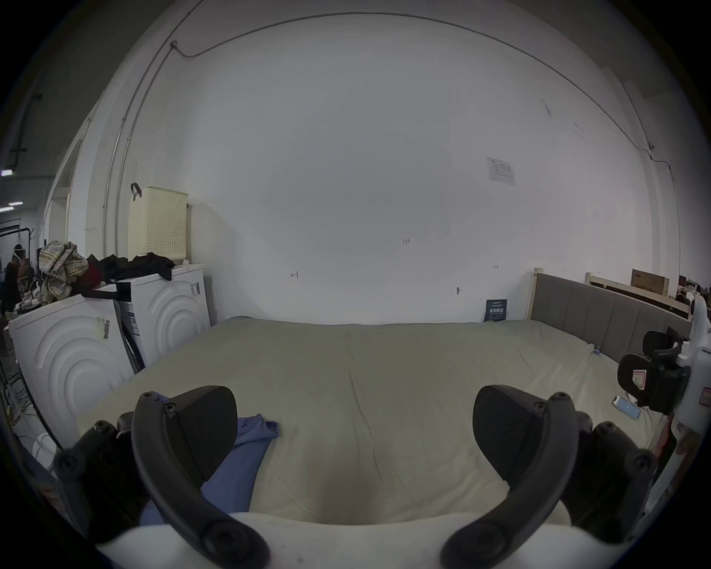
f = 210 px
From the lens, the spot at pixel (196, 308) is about 1016 millimeters away.
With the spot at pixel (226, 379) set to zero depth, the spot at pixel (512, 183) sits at 463 millimeters.
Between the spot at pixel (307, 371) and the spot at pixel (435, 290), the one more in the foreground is the spot at pixel (307, 371).
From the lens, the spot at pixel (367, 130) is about 1030 millimeters away.
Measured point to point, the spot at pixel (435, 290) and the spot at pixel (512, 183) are 925 millimeters apart.
